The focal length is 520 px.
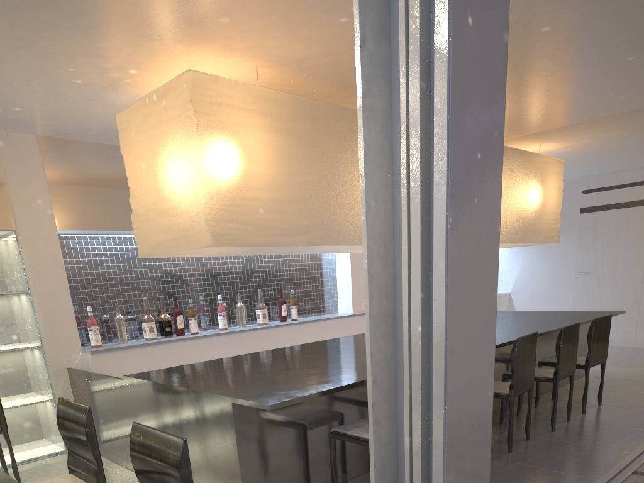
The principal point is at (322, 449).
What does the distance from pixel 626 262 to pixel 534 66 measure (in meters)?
2.74

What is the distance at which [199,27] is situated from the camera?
122cm

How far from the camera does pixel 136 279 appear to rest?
245 centimetres

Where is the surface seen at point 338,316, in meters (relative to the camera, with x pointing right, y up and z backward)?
(0.10, 0.80, -3.11)

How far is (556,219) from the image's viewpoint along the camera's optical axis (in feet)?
9.30

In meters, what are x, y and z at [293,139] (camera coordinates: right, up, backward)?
(-0.09, 0.93, -1.55)

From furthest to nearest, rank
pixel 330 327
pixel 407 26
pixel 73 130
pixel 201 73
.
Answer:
pixel 330 327, pixel 73 130, pixel 201 73, pixel 407 26

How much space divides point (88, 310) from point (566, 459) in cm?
201

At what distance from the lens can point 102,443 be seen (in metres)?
2.12

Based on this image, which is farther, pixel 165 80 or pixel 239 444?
pixel 165 80

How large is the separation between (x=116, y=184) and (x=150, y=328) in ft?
1.98

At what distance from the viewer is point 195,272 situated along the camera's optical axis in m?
2.65

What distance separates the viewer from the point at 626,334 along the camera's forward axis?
3949 millimetres

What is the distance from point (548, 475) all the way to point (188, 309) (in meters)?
1.90

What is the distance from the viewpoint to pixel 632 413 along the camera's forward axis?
7.44 feet

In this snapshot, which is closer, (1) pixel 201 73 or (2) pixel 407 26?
(2) pixel 407 26

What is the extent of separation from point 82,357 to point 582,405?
2.20m

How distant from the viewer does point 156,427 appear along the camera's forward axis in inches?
67.1

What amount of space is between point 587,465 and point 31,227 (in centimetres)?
223

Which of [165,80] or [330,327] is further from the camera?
[330,327]

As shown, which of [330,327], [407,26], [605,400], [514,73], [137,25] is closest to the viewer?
[407,26]

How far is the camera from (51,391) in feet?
7.05

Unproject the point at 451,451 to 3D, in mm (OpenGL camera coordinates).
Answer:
(209, -4, -832)
